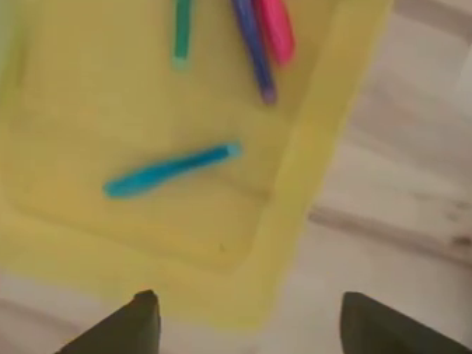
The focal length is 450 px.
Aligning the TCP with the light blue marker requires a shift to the left.
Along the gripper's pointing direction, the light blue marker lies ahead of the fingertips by 0.187 metres.
